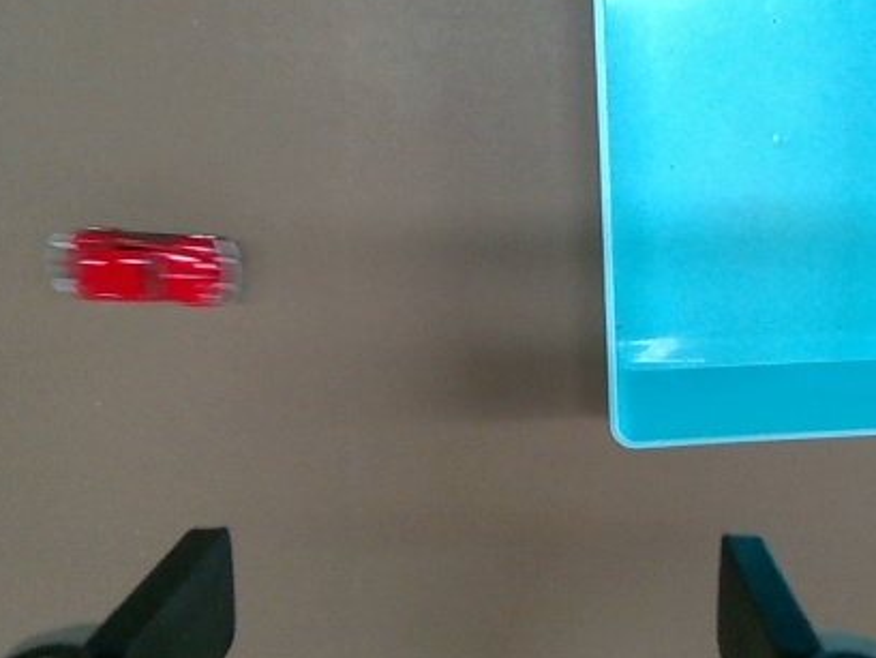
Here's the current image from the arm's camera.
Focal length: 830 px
Question: From the point of view of a person staring straight into this camera, is the toy toward their right or left?
Answer: right

Question: If I slice the image with a vertical cut through the gripper, which piece, left or right, would contain the toy?
Answer: left

